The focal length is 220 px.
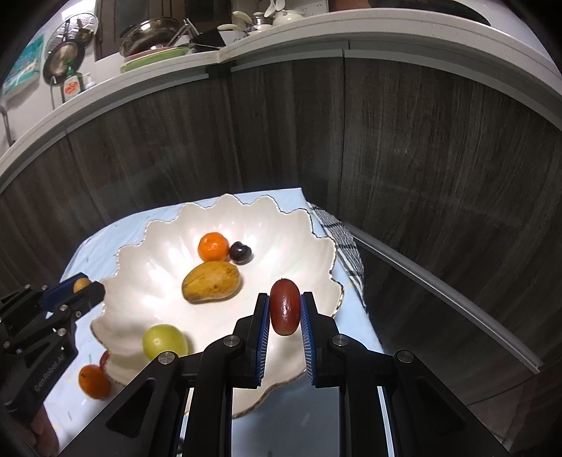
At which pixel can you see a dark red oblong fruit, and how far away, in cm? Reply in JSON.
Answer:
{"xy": [285, 311], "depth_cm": 10.8}

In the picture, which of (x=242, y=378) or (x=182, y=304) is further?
(x=182, y=304)

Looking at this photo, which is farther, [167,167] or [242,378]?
[167,167]

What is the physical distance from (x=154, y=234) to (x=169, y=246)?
0.03 metres

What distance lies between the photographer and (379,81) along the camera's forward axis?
0.697 ft

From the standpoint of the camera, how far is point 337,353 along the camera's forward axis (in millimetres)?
70

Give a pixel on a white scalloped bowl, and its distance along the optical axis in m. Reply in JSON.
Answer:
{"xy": [169, 239], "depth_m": 0.288}

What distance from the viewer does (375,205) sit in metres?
0.34

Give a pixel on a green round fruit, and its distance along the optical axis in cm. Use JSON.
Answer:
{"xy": [164, 341], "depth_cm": 16.5}

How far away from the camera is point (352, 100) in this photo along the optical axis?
0.26 metres

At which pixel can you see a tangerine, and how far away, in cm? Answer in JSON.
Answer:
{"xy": [213, 247], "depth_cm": 26.9}

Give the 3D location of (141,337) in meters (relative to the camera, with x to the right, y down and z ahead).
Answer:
(-0.169, 0.113, 0.197)

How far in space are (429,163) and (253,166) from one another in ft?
1.51

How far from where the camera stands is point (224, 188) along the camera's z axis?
25.82 inches

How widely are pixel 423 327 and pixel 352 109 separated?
0.44 metres

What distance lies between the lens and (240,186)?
693 mm

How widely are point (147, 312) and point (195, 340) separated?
0.269 ft

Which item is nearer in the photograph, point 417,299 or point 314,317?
point 314,317

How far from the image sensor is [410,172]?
0.846ft

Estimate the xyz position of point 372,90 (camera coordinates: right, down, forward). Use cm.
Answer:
(12.4, -21.1, 23.0)

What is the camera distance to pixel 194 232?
302mm

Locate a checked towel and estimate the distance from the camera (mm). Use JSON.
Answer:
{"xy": [346, 246], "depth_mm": 308}

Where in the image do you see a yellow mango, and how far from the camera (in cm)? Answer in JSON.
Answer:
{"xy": [211, 281], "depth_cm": 22.9}
